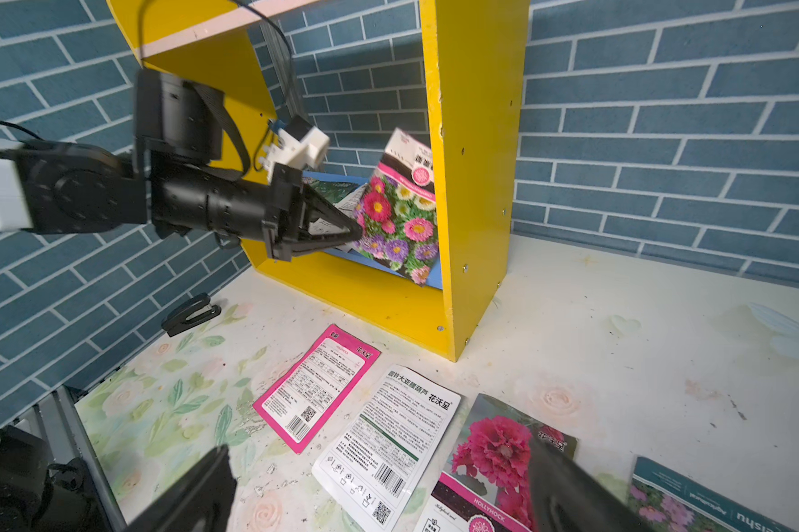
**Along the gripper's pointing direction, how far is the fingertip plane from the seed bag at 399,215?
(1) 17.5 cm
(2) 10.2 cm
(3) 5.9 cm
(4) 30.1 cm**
(4) 30.1 cm

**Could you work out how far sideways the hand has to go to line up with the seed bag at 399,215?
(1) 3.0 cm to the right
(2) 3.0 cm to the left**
(1) 3.0 cm to the right

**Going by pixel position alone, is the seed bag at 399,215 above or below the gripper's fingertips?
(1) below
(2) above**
(2) above

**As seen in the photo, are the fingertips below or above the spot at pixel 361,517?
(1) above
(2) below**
(1) above

